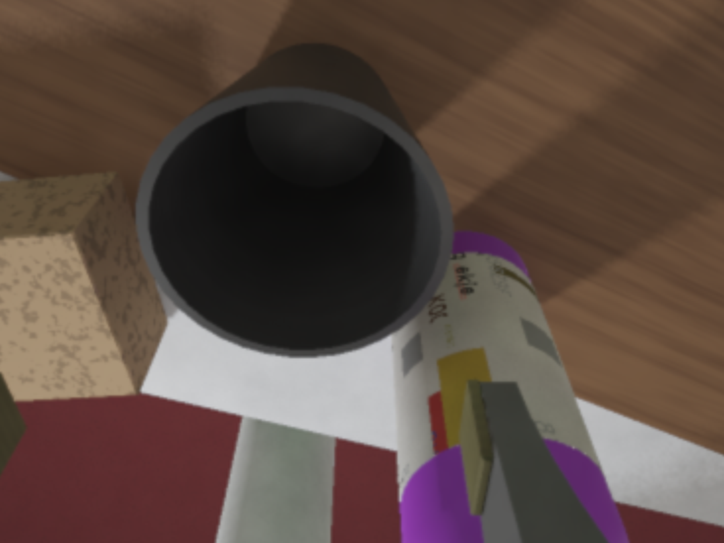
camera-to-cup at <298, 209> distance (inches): 8.5
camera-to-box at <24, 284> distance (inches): 8.0
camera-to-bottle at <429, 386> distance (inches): 7.3
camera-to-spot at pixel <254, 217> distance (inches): 7.9
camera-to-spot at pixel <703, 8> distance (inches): 7.6
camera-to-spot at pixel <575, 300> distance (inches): 10.2
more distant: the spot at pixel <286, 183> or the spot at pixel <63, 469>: spot at pixel <63, 469>
